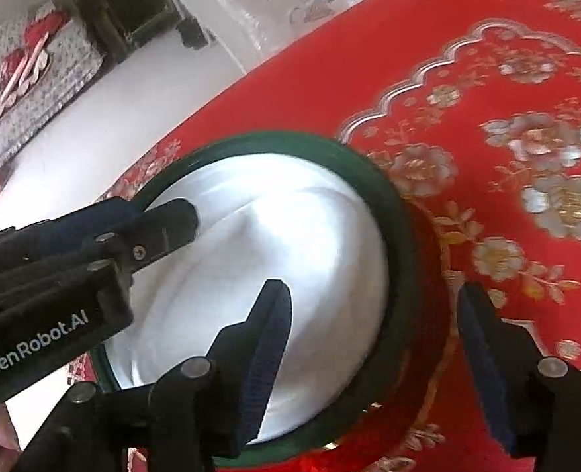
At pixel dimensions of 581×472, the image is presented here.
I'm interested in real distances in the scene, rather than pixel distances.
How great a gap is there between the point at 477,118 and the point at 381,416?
0.758ft

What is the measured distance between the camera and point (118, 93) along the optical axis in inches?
97.30

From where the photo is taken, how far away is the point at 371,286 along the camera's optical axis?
0.529 feet

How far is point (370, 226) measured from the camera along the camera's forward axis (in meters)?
0.177

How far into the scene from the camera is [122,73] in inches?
105.28

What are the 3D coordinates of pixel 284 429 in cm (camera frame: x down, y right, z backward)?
(7.4, -0.5, -14.5)

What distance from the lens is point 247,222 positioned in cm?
21.7

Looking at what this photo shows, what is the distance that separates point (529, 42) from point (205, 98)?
1.841 meters

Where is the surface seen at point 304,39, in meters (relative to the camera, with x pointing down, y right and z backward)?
(-0.227, 0.009, -0.437)

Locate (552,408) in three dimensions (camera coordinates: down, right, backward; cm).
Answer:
(3.5, 4.6, -6.0)

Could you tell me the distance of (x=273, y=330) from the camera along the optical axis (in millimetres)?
108

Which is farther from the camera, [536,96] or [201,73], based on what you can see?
[201,73]

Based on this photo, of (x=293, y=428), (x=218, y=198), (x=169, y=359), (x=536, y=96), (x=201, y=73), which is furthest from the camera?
(x=201, y=73)

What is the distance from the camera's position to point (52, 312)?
0.291 feet

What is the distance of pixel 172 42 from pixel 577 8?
2.840m

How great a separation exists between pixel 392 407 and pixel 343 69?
0.321 m

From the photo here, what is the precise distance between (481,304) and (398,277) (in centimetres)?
6.1

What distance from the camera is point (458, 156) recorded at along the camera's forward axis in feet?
0.866

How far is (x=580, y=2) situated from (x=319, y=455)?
0.484 meters

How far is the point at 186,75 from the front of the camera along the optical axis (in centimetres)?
220.6

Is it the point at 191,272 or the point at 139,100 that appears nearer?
the point at 191,272

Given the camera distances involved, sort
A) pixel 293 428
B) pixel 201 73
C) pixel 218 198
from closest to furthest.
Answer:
pixel 293 428 < pixel 218 198 < pixel 201 73

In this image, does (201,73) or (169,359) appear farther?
(201,73)
